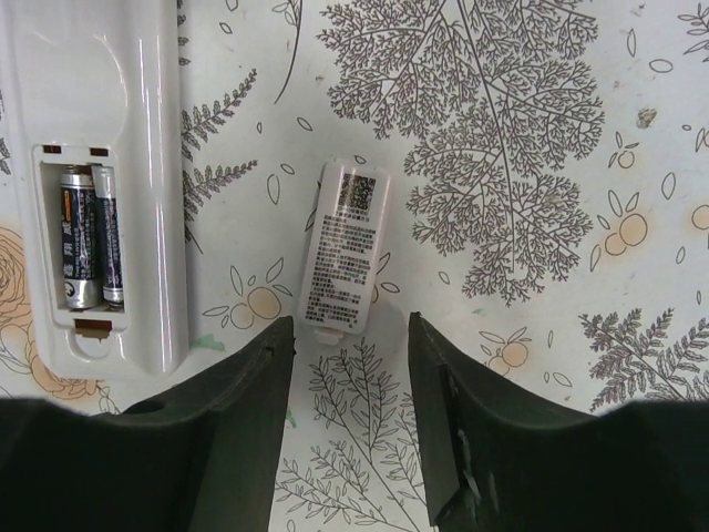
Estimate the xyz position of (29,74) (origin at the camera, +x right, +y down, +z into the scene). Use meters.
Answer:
(-0.090, -0.054, 0.119)

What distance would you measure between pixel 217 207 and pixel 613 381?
0.160m

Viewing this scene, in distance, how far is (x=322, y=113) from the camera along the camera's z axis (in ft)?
0.462

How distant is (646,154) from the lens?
14.3 cm

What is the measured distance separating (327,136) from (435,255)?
0.179ft

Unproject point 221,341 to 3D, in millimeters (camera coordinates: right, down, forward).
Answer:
(-50, 26, 161)

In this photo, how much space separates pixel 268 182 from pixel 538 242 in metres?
0.095

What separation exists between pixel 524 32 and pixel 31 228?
16.4 centimetres

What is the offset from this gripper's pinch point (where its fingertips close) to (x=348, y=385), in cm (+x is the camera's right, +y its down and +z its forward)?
(-0.1, 2.4, 1.6)

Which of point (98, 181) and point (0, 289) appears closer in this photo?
point (98, 181)

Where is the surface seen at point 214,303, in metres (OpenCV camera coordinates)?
(-0.051, 0.012, 0.157)

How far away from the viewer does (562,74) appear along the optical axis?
0.137m

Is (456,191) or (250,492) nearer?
(250,492)

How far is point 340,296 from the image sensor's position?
15.4 centimetres

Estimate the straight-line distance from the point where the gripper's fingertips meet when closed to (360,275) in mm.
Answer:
18

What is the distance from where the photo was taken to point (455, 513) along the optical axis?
0.263 ft

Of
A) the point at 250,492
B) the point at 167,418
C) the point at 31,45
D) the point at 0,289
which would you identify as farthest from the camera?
the point at 0,289

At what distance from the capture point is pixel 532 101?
0.139m

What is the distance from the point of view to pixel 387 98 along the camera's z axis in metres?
0.139

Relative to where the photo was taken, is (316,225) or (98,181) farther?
(316,225)

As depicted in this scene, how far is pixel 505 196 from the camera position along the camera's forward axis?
5.80 inches

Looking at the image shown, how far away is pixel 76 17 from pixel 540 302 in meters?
0.168

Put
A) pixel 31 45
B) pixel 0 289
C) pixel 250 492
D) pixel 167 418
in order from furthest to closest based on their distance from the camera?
pixel 0 289 > pixel 31 45 > pixel 250 492 > pixel 167 418

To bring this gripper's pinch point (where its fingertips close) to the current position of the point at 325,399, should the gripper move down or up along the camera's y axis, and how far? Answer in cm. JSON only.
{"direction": "down", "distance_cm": 3.0}

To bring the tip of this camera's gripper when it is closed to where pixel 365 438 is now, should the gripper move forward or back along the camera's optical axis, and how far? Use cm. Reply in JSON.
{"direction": "forward", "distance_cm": 2.2}

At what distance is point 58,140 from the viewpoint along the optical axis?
0.123 m

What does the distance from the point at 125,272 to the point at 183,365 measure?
0.046 metres
